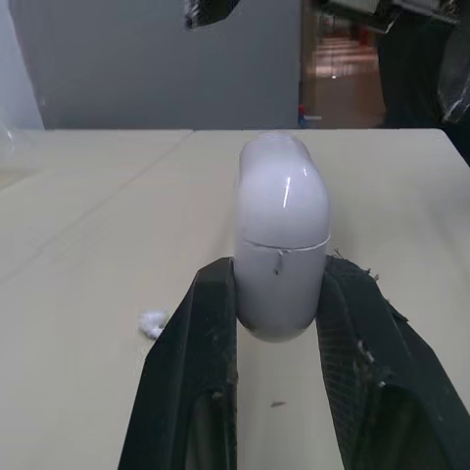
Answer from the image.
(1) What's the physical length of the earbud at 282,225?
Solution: 0.051 meters
